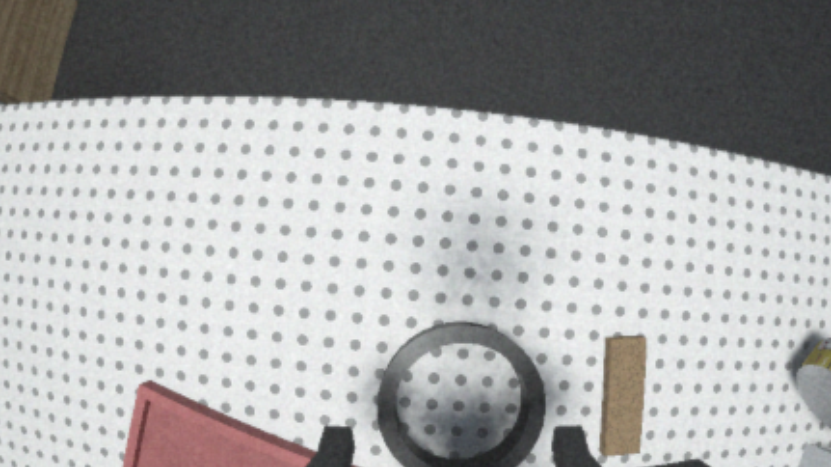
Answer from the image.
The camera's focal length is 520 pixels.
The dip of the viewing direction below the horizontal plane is 85°.
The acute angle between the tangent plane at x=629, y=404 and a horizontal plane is 0°.
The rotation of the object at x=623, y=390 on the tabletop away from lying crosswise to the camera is 89°.
